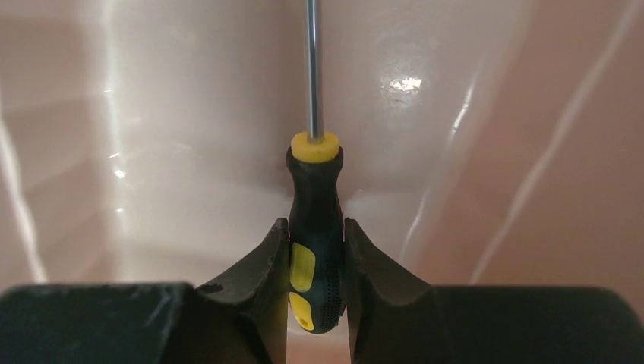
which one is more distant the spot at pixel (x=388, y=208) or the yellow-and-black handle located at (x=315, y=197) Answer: the spot at pixel (x=388, y=208)
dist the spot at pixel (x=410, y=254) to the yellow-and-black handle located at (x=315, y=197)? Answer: roughly 87mm
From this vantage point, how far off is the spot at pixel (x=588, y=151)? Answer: roughly 153mm
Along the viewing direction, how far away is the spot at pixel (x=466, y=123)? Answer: roughly 148mm
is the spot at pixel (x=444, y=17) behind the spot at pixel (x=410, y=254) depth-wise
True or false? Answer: false
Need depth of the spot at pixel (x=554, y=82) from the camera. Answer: roughly 140mm
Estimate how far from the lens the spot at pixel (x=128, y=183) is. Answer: roughly 167mm
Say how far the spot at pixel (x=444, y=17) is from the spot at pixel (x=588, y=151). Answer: roughly 95mm
